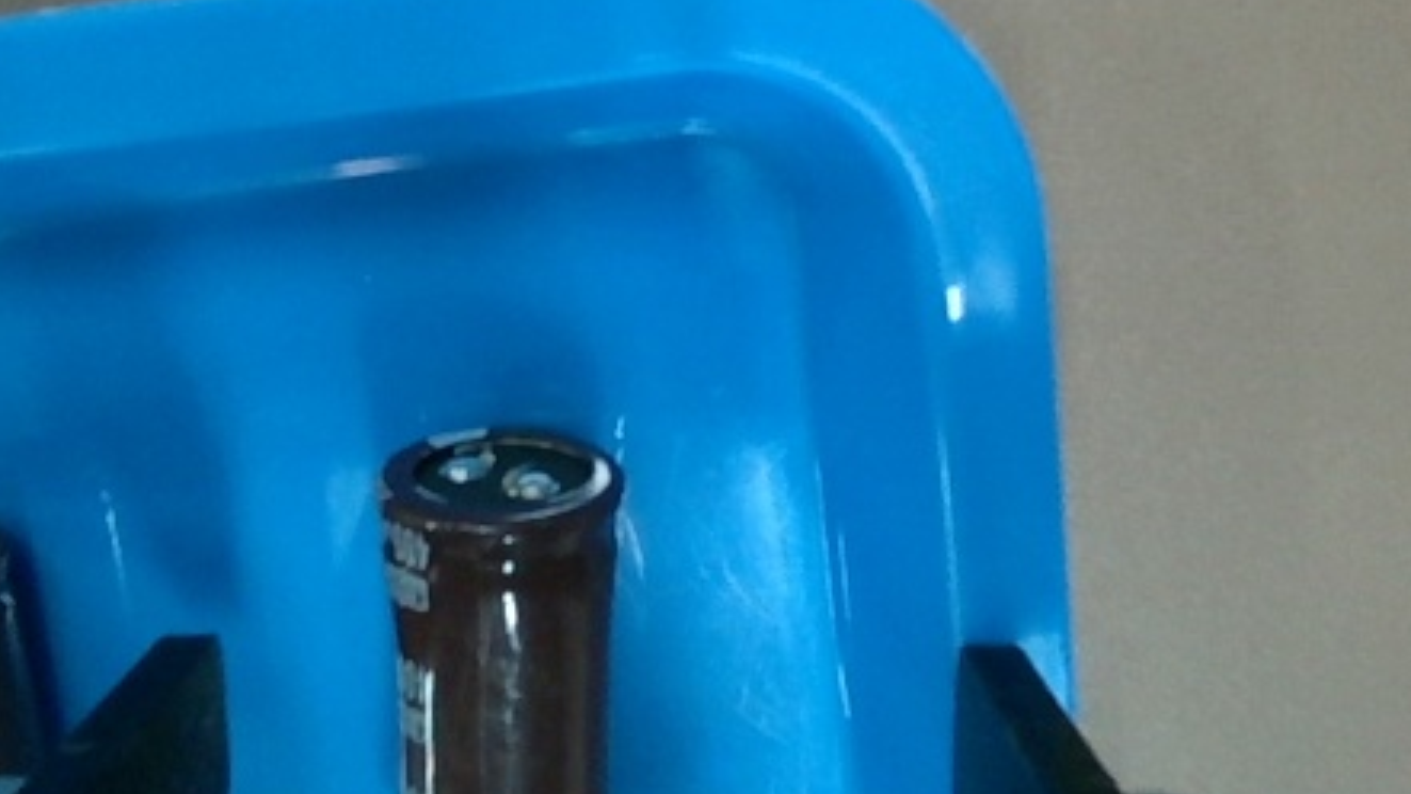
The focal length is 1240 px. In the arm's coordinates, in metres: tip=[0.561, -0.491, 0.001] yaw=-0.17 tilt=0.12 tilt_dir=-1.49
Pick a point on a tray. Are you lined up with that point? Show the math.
Tray: pixel (916, 97)
Where the gripper would land: (591, 707)
Offset right in the image ≈ 0.036 m
Offset up in the image ≈ 0.082 m
Image right, in the arm's axes = (cos(yaw), sin(yaw)) = (cos(-0.17), sin(-0.17)) = (0.986, -0.169)
Image up, in the arm's axes = (-sin(yaw), cos(yaw)) = (0.169, 0.986)
Move = offset right × image right + offset up × image up = 0.036 × (0.986, -0.169) + 0.082 × (0.169, 0.986) = (0.049, 0.075) m
Target = tip + move = (0.561, -0.491) + (0.049, 0.075) = (0.610, -0.416) m
Distance to move = √(0.049² + 0.075²) = 0.090 m
Lined up (within 0.02 m)? 0.090 ≥ 0.02, so no
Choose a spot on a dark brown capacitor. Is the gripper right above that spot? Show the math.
Dark brown capacitor: pixel (503, 741)
Where the gripper would land: (591, 707)
Offset right in the image ≈ -0.009 m
Offset up in the image ≈ 0.010 m, ignoring height (the point only appears below the landing spot because of the viewpoint)
Image right, in the arm's axes = (cos(yaw), sin(yaw)) = (cos(-0.17), sin(-0.17)) = (0.986, -0.169)
Image up, in the arm's axes = (-sin(yaw), cos(yaw)) = (0.169, 0.986)
Move = offset right × image right + offset up × image up = -0.009 × (0.986, -0.169) + 0.010 × (0.169, 0.986) = (-0.007, 0.011) m
Target = tip + move = (0.561, -0.491) + (-0.007, 0.011) = (0.554, -0.480) m
Distance to move = √((-0.007)² + 0.011²) = 0.013 m
Lined up (within 0.02 m)? 0.013 < 0.02, so yes
